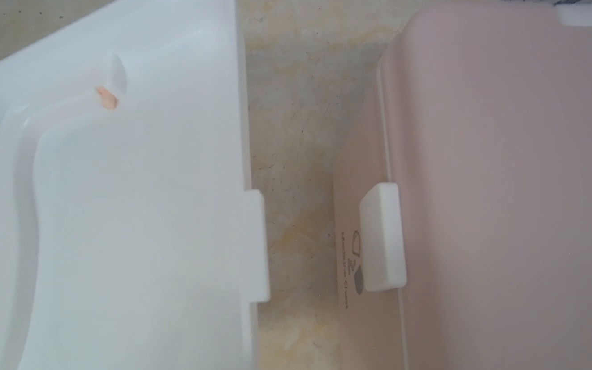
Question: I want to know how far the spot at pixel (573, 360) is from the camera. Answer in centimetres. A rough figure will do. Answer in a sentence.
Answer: The z-distance from the camera to the spot at pixel (573, 360) is 11cm.

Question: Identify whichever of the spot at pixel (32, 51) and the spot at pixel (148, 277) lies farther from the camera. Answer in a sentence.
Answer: Of the spot at pixel (32, 51) and the spot at pixel (148, 277), the one with the larger depth is the spot at pixel (32, 51).

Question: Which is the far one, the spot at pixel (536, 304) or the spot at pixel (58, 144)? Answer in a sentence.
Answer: Ranking the spot at pixel (536, 304) and the spot at pixel (58, 144) by depth, the farther comes out as the spot at pixel (58, 144).

